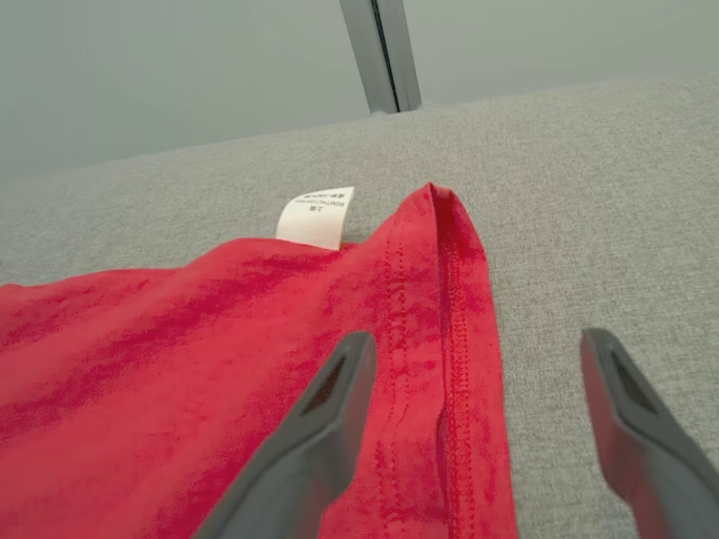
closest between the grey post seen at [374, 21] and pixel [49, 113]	The grey post seen at [374, 21].
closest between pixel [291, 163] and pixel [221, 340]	Pixel [221, 340].
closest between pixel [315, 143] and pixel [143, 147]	Pixel [315, 143].
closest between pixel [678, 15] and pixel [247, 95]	Pixel [678, 15].
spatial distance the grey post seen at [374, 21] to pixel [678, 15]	15 in.
